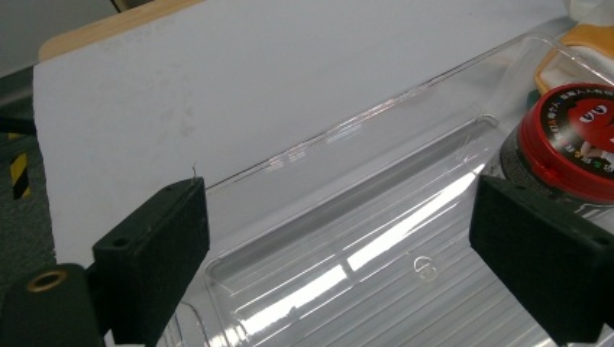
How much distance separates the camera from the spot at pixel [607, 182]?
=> 5.5 inches
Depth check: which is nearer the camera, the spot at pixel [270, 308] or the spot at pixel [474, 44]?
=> the spot at pixel [270, 308]
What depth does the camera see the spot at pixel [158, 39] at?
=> 13.5 inches
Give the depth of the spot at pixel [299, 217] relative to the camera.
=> 8.9 inches
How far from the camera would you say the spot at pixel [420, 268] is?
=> 7.9 inches
